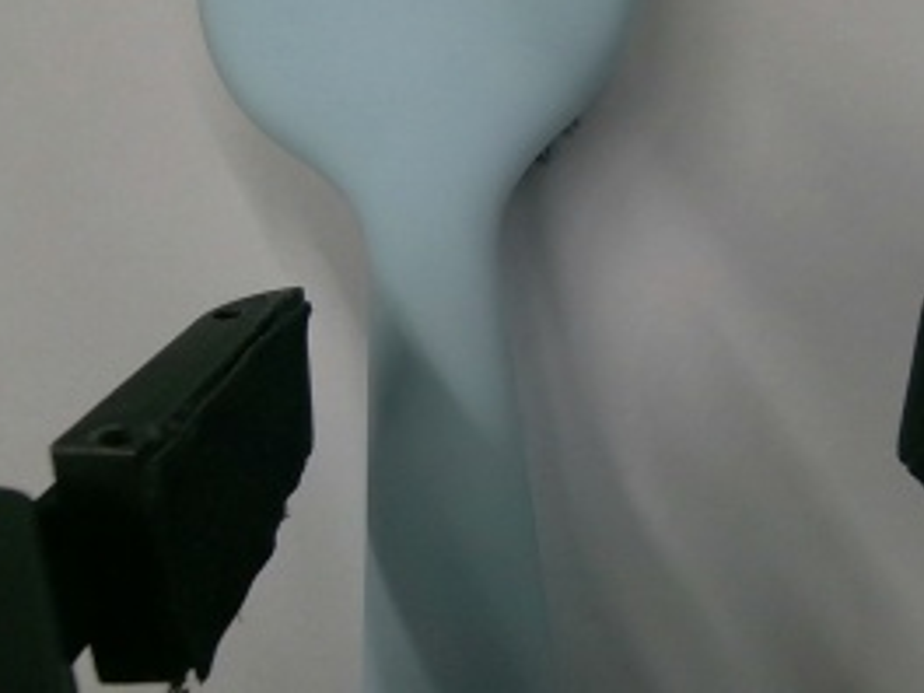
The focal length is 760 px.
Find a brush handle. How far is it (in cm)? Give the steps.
Pixel: (456, 610)
Edge pixels: (369, 446), (523, 446)
Apparent size = 523 - 369 = 154 px
Real size ≈ 2.2 cm
Depth = focal length × real size / apparent size = 760 × 2.2 / 154 = 10.9 cm
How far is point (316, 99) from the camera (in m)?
0.114
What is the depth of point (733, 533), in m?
0.127
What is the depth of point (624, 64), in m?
0.149
